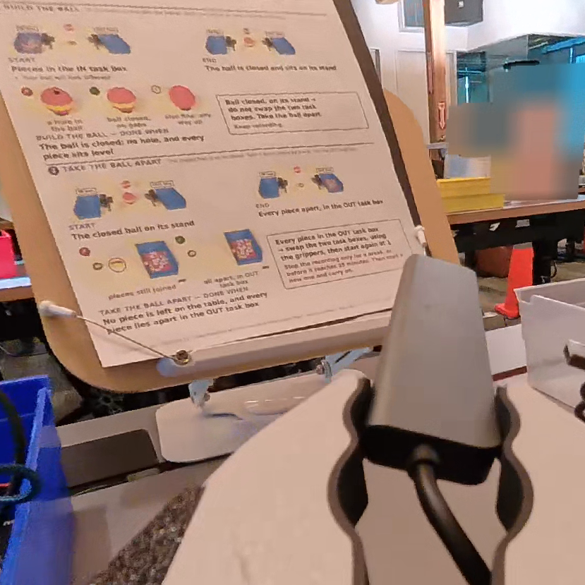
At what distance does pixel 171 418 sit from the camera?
60.7 centimetres

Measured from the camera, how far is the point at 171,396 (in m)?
2.247

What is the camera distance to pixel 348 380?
122 mm

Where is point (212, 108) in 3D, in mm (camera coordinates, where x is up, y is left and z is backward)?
(136, 53, -532)

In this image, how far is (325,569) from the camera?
7.2 cm

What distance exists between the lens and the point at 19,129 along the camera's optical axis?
48.6 centimetres

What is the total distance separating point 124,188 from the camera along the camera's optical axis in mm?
487

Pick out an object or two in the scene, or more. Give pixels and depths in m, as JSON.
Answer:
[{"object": "grey hub", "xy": [432, 343], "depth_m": 0.147}, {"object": "instruction sheet", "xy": [164, 87], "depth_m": 0.529}]

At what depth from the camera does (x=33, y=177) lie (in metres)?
0.475

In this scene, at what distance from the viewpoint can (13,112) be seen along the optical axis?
490 millimetres
